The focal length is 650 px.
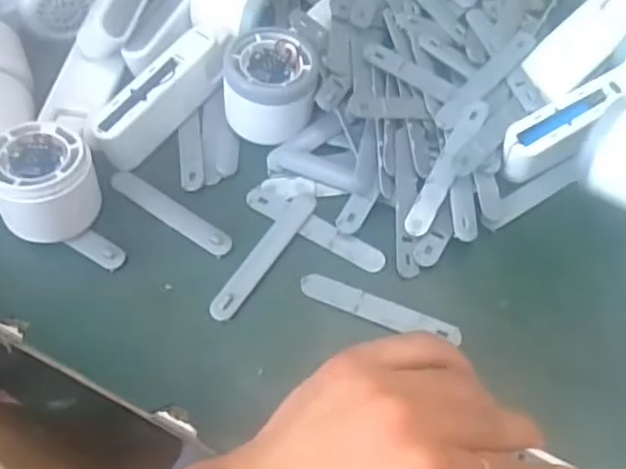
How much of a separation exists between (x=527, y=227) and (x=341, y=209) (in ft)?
0.372

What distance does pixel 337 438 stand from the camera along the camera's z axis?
0.262m

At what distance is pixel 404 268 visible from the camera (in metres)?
0.382

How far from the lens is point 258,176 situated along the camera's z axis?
414 millimetres

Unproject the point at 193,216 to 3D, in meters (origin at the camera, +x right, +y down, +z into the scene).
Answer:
(-0.074, -0.011, 0.403)

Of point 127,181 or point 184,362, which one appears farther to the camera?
point 127,181

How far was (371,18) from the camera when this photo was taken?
430mm

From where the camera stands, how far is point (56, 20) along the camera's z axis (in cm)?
45.5

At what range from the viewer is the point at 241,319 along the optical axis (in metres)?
0.374

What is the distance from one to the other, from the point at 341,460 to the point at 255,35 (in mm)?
266

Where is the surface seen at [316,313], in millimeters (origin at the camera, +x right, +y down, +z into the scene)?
(2, 46, 374)

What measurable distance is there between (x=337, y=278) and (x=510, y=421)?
134 mm

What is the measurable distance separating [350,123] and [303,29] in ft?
0.227

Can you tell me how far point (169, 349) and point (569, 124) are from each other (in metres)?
0.268

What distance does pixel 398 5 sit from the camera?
43.8 cm

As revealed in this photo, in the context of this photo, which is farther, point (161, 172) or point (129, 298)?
point (161, 172)

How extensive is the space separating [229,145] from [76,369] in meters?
0.166

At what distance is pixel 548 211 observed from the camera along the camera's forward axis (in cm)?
39.1

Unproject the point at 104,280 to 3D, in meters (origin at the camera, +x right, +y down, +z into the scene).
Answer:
(-0.123, 0.027, 0.387)

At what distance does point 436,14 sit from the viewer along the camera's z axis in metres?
0.441
